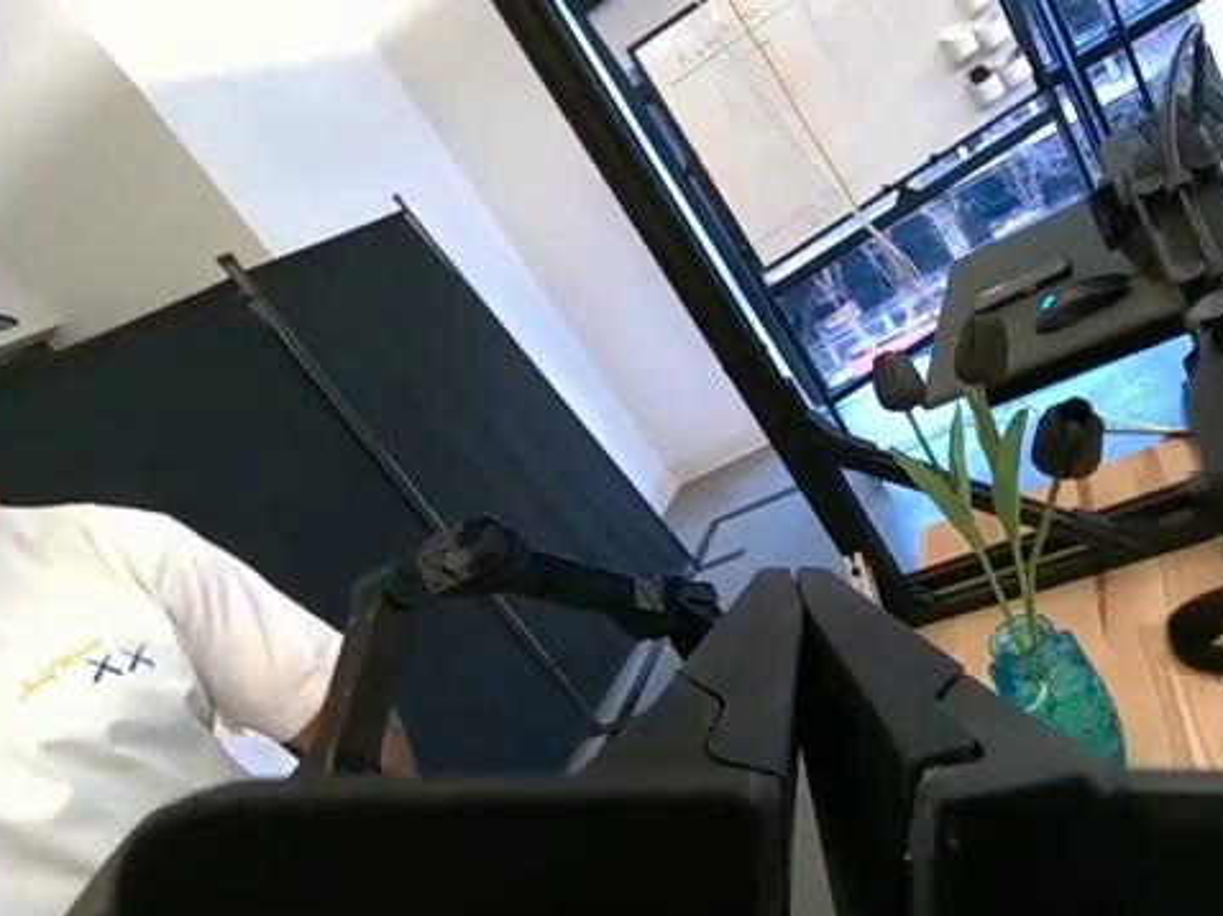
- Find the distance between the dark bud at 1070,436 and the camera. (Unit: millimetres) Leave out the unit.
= 407
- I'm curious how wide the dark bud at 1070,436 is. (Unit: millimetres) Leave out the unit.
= 34
